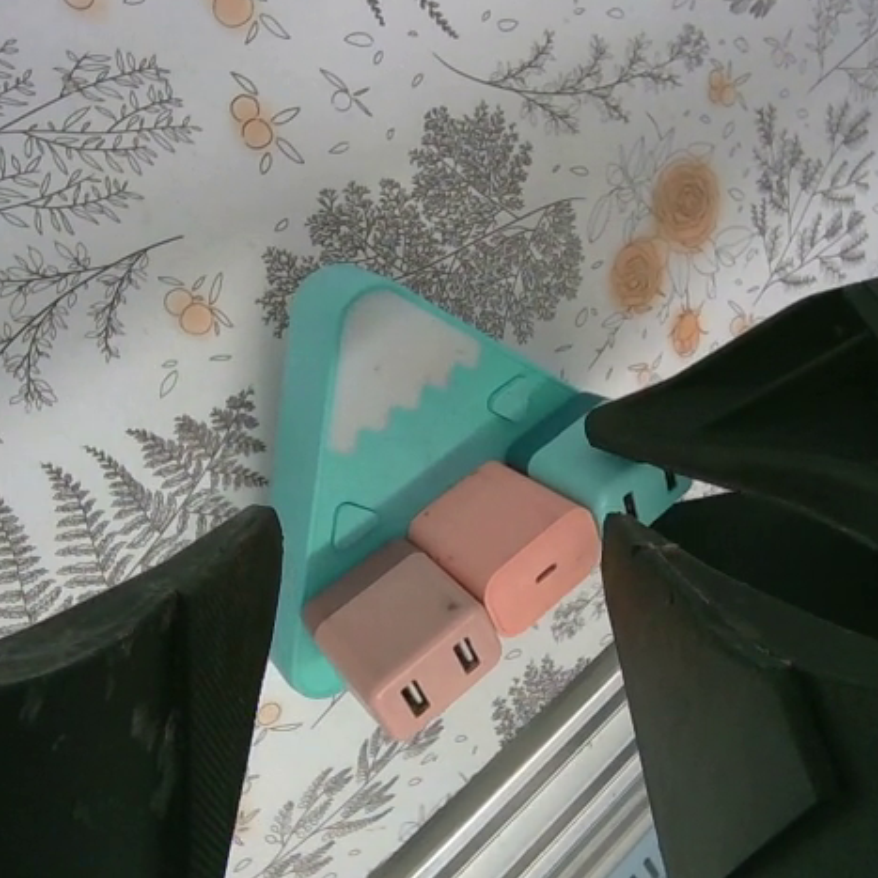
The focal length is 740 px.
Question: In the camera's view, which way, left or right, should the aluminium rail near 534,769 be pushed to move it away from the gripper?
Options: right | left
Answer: right

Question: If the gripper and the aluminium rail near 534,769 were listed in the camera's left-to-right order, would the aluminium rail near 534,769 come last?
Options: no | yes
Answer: yes

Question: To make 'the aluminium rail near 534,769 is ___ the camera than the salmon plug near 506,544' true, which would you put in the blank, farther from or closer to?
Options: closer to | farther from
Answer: farther from

